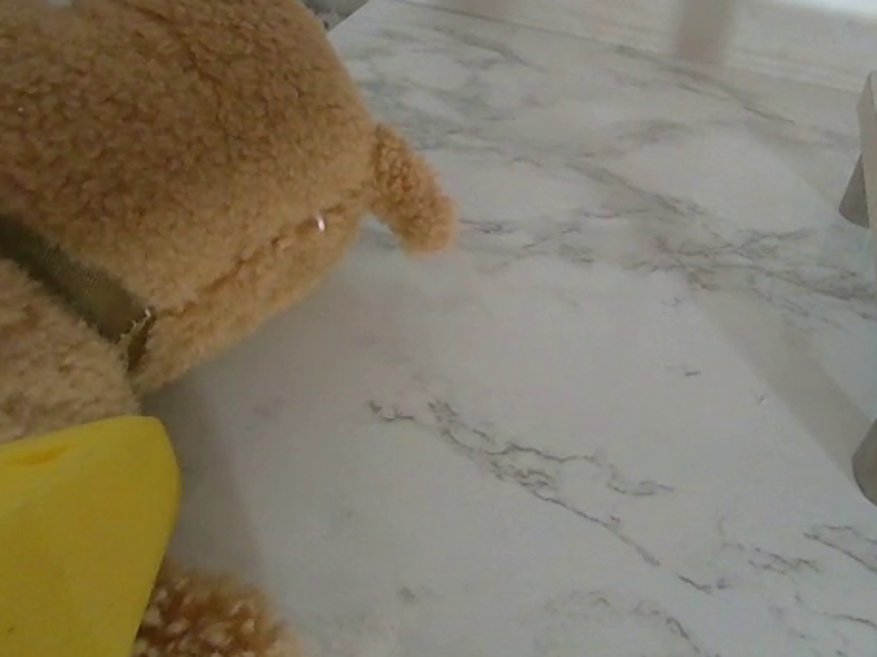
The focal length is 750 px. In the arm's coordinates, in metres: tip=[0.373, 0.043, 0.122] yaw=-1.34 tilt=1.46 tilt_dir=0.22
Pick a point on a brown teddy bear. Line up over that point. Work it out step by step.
Brown teddy bear: at (111, 159)
Spot straight below the gripper: below the image
Gap right in the image ≈ -0.102 m
Gap up in the image ≈ 0.089 m
Image right, in the arm's axes = (cos(yaw), sin(yaw)) = (cos(-1.34), sin(-1.34)) = (0.229, -0.973)
Image up, in the arm's axes = (-sin(yaw), cos(yaw)) = (0.973, 0.229)
Move = gap right · image right + gap up · image up = -0.102 · (0.229, -0.973) + 0.089 · (0.973, 0.229) = (0.063, 0.120) m
Target = tip + move = (0.373, 0.043) + (0.063, 0.120) = (0.436, 0.163) m
Length of the move = √(0.063² + 0.120²) = 0.136 m
Lined up before moving (within 0.02 m)? 0.136 ≥ 0.02, so no
